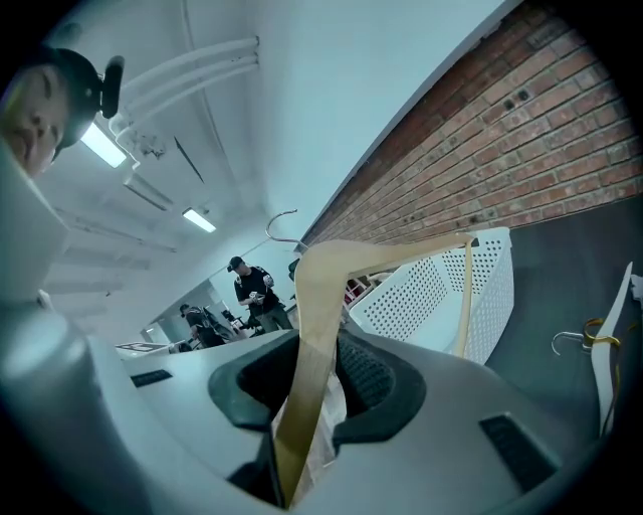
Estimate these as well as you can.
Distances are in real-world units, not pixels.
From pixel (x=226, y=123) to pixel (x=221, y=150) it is forty-eight centimetres.
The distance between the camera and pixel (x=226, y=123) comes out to one hundred forty-one centimetres.
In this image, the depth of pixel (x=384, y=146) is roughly seventy-two centimetres.
